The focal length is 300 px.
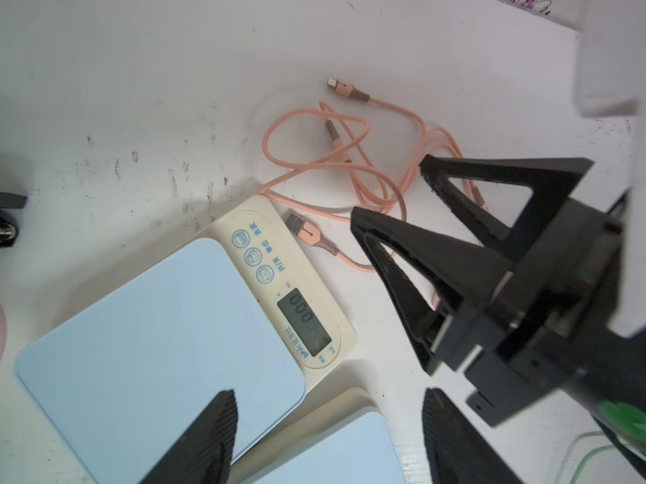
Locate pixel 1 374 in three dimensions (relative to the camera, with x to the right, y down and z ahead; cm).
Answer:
(-20.0, 7.7, 19.3)

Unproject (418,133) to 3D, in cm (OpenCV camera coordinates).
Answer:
(9.2, -9.7, 27.9)

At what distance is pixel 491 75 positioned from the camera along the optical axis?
308mm

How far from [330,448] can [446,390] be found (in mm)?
124

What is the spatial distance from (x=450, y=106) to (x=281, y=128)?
6.80 inches

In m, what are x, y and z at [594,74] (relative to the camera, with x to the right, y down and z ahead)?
(0.066, -0.038, 0.069)

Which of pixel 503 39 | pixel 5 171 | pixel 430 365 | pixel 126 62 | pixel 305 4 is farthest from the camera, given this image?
pixel 503 39

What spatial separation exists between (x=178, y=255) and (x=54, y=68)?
6.10 inches

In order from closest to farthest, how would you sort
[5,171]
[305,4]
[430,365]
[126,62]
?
[430,365]
[5,171]
[126,62]
[305,4]

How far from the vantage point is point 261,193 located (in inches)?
9.33

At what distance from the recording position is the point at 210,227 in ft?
0.696

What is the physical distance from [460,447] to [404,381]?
8.10 inches

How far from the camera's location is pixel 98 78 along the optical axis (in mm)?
217

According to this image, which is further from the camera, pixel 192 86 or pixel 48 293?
pixel 192 86

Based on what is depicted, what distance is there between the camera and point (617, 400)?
92 millimetres

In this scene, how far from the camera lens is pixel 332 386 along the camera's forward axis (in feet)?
0.801

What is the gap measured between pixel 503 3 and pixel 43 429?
551 mm

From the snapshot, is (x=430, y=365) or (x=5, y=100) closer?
(x=430, y=365)

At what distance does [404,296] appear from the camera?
13.8 cm

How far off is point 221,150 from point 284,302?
0.396 ft

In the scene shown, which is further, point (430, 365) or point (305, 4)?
point (305, 4)

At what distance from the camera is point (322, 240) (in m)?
0.245

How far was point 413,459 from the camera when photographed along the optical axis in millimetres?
258
